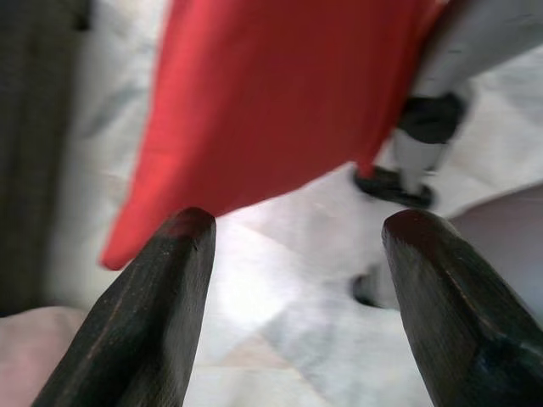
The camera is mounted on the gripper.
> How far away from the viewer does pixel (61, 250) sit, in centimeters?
Approximately 87 centimeters
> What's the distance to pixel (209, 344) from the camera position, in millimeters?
Approximately 739 millimeters
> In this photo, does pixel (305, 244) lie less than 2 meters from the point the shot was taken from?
Yep
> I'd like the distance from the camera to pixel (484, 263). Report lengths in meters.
Approximately 0.07 meters
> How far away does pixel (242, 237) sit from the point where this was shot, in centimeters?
Approximately 76 centimeters
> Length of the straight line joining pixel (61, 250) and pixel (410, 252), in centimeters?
Approximately 98 centimeters
